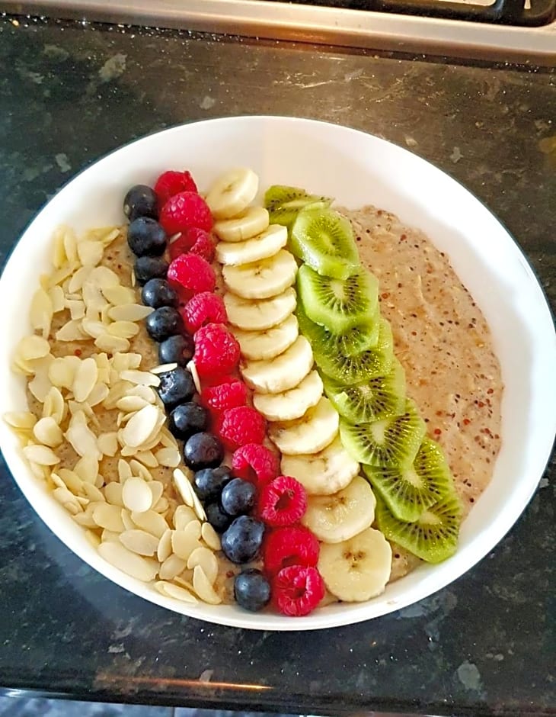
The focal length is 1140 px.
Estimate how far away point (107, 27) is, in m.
0.520
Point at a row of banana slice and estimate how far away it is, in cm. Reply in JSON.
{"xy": [295, 388], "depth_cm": 45.1}
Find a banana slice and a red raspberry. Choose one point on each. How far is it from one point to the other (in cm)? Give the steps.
Banana slice: pixel (322, 468), depth ≈ 43.7 cm
Red raspberry: pixel (289, 548), depth ≈ 41.2 cm
Gap in the image plane ≈ 2.9 cm
Depth gap = 43.7 − 41.2 = 2.5 cm
Distance = √(gap in the image plane² + depth gap²) = √(2.9² + 2.5²) = 3.8 cm
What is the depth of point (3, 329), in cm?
43.2
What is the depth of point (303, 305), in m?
0.476
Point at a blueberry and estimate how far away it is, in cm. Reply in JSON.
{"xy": [243, 539], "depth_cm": 40.7}
